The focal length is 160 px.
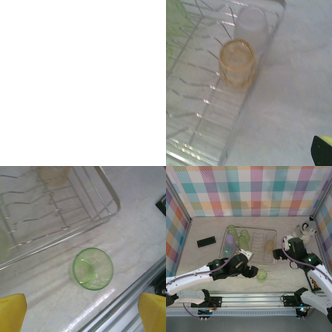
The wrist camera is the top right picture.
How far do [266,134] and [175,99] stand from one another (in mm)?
206

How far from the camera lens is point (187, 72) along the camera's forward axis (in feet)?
1.165

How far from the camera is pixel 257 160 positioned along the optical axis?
290mm

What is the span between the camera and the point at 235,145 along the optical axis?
299 mm

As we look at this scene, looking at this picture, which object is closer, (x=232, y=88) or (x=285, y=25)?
(x=232, y=88)

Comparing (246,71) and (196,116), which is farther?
(196,116)

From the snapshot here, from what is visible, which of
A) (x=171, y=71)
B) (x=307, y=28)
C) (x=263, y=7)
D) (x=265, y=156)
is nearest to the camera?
(x=265, y=156)

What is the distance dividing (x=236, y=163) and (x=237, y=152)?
19 mm

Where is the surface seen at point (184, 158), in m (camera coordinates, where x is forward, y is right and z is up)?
(0.291, -0.123, -0.144)

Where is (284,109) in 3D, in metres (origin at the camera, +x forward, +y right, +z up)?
(0.324, 0.069, -0.053)

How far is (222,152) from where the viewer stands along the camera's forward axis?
11.59 inches

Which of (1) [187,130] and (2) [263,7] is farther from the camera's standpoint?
(2) [263,7]

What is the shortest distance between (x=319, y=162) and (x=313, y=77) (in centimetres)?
28.2

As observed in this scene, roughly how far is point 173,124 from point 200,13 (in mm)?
291

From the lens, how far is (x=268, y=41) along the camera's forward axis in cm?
37.9

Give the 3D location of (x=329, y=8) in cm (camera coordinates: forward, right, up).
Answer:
(41.4, 19.7, 18.4)

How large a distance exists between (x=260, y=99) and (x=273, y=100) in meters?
0.026

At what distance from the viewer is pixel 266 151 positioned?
0.971 feet

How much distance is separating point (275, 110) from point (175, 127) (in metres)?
0.207

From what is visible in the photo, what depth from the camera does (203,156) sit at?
29.2cm

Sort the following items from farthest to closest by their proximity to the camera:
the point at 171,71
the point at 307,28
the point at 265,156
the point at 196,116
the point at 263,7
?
the point at 263,7 > the point at 307,28 > the point at 171,71 > the point at 196,116 > the point at 265,156

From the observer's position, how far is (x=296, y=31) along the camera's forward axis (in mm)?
391

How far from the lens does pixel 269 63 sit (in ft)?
1.184
